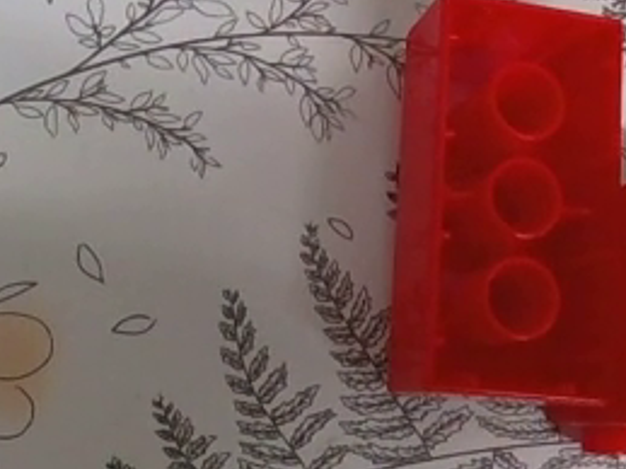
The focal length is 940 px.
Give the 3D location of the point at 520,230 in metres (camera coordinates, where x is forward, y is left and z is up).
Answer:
(0.149, -0.033, 0.000)

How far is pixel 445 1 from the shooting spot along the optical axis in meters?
0.151

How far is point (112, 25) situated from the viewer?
0.161 meters

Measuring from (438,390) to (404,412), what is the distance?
23mm

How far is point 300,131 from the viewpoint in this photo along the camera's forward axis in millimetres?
166

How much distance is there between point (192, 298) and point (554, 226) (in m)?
0.060

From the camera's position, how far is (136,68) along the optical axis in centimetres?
16.1

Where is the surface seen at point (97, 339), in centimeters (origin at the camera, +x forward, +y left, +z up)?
(15.1, 3.5, -1.7)

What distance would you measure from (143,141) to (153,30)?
20 millimetres

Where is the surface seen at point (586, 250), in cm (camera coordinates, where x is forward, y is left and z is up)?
(15.1, -4.4, -0.3)

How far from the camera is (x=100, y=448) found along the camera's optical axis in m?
0.148

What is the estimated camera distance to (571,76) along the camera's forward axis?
15.6 cm

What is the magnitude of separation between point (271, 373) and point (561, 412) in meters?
0.050

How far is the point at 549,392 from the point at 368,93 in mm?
62

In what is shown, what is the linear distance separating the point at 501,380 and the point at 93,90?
8.2cm

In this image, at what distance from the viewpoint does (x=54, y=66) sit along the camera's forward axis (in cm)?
15.8

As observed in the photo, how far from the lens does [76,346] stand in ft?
0.493

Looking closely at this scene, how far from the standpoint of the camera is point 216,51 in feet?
0.541
